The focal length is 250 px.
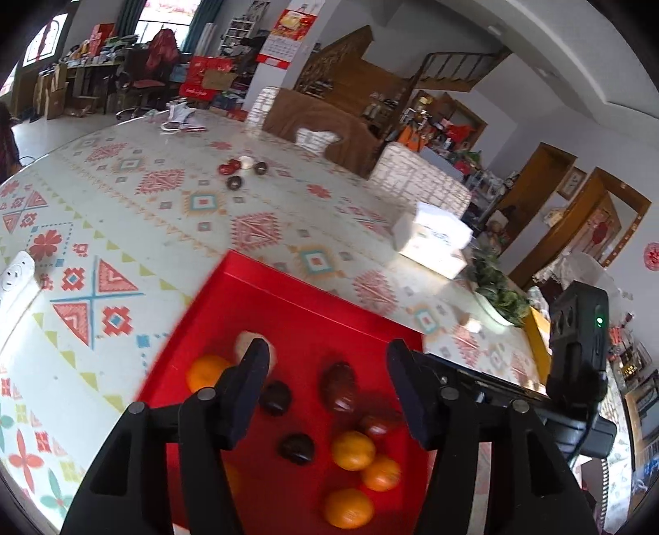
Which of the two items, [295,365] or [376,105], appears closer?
[295,365]

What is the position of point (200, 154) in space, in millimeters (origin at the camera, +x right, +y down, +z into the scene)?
(-251, -241, 409)

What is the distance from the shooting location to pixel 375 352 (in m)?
0.272

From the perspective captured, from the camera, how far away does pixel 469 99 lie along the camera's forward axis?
3.270m

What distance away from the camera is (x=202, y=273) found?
0.245 metres

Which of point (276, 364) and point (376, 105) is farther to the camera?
point (376, 105)

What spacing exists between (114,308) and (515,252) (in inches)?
140.79

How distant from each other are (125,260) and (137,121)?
514 millimetres

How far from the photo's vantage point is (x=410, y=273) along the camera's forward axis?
1.407 ft

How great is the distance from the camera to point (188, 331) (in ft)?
0.632

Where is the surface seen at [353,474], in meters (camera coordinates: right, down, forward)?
(0.021, 0.168, 0.166)

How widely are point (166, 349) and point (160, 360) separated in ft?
0.034

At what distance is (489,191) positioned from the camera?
327.2cm

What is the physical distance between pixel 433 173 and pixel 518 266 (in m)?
2.496

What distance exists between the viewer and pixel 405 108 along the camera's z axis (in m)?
2.306

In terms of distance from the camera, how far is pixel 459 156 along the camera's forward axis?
2.405m

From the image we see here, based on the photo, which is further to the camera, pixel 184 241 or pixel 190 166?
pixel 190 166
